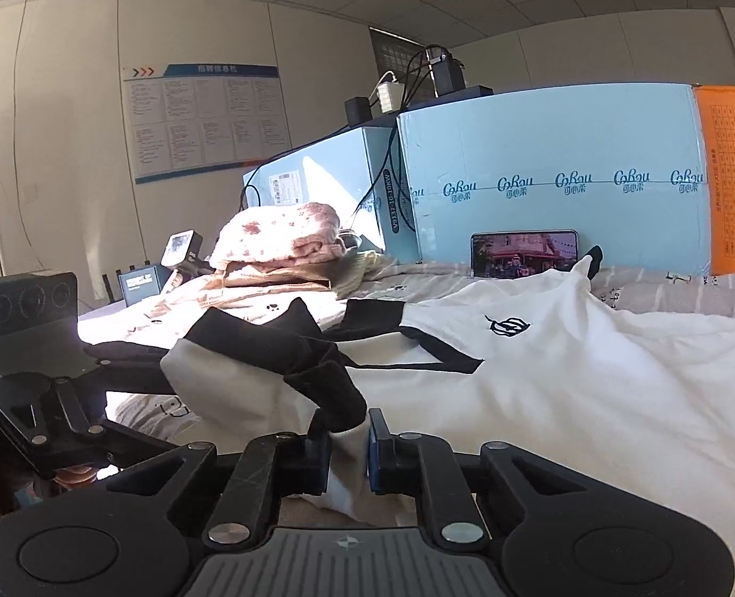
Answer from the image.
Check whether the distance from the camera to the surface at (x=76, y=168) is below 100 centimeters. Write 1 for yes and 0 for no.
0

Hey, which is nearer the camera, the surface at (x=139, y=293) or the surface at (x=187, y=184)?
The surface at (x=139, y=293)

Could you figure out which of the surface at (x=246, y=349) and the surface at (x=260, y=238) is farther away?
The surface at (x=260, y=238)

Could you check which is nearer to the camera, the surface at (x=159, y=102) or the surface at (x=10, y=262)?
The surface at (x=10, y=262)

